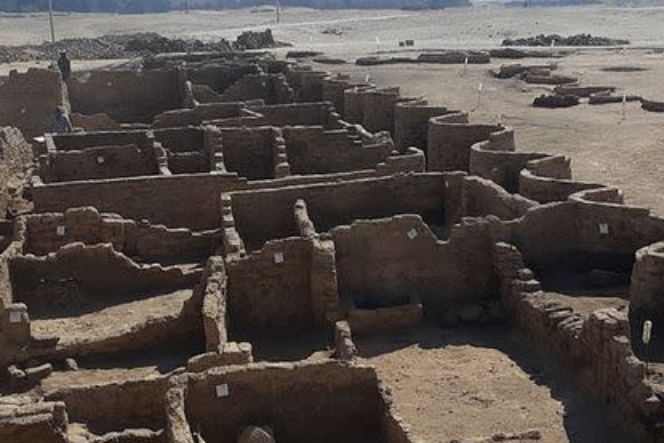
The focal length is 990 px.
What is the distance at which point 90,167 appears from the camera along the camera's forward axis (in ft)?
71.3

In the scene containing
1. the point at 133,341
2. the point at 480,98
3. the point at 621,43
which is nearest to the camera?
the point at 133,341

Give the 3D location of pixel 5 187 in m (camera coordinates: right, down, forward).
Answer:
(-7.21, -0.75, 21.92)

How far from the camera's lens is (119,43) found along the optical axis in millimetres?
62031

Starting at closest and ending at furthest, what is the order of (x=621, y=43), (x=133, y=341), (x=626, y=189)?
(x=133, y=341), (x=626, y=189), (x=621, y=43)

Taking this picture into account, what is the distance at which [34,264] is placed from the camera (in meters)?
15.9

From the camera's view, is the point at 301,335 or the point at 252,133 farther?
the point at 252,133

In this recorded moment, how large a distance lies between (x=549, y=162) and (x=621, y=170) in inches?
219

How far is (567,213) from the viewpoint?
1643 centimetres

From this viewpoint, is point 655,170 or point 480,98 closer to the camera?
point 655,170

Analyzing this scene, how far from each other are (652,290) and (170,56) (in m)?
37.7

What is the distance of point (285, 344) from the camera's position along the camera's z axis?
588 inches

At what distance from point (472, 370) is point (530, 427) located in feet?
5.89

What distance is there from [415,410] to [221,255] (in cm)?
481

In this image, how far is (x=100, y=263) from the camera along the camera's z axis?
1611 cm

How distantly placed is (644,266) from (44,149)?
14607 mm

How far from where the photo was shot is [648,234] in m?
15.8

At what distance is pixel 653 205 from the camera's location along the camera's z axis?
20158 millimetres

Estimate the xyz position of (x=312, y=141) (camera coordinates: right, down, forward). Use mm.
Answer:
(-440, -1846, 22712)

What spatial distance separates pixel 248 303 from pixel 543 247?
5008 millimetres

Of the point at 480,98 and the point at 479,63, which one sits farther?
the point at 479,63

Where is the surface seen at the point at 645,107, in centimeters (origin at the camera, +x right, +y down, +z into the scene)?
(1089, -395, 3397)

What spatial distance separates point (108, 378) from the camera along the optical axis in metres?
13.2
